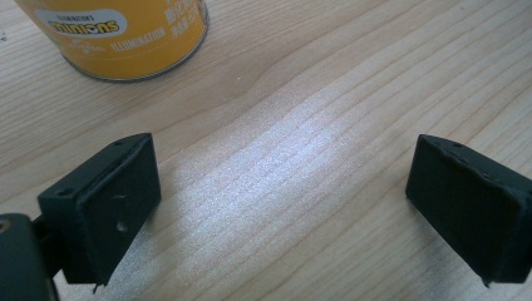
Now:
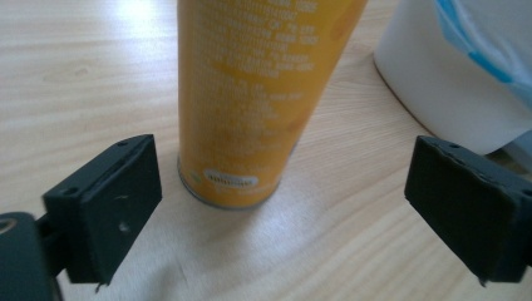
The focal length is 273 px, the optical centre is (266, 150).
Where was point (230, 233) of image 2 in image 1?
[130, 111]
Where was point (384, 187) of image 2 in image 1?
[370, 22]
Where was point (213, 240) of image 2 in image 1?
[108, 121]
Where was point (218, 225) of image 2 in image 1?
[115, 102]
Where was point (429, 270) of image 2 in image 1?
[432, 123]
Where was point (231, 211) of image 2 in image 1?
[134, 83]
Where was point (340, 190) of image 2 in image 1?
[298, 35]
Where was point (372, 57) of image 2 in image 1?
out of view
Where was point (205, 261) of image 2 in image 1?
[94, 147]
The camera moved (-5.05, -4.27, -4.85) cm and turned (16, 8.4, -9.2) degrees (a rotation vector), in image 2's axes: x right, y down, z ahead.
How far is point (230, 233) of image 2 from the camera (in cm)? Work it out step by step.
Match in image 1: (130, 111)
Lens distortion: small
With the camera's turn undone = (130, 111) rotated by (-16, -8.4, 9.2) degrees = (80, 161)
Disparity in x = 80 - 230 = -150 px
Pixels from centre = 80 - 266 = -186 px
Depth = (focal length * move right - pixels from centre * move ahead) / disparity = (273 * (-5.05) - (-186) * (-4.85)) / (-150) = (-1378.65 - 902.1) / (-150) = -2280.75 / (-150) = 15.2 cm
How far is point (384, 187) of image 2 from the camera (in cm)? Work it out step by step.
Match in image 1: (370, 22)
Lens distortion: small
With the camera's turn undone = (370, 22) rotated by (-16, -8.4, 9.2) degrees = (331, 122)
Disparity in y = 122 - 187 = -65 px
Pixels from centre = 122 - 150 = -28 px
Depth = (focal length * move down - pixels from centre * move ahead) / disparity = (273 * (-4.27) - (-28) * (-4.85)) / (-65) = (-1165.71 - 135.8) / (-65) = -1301.51 / (-65) = 20.0 cm
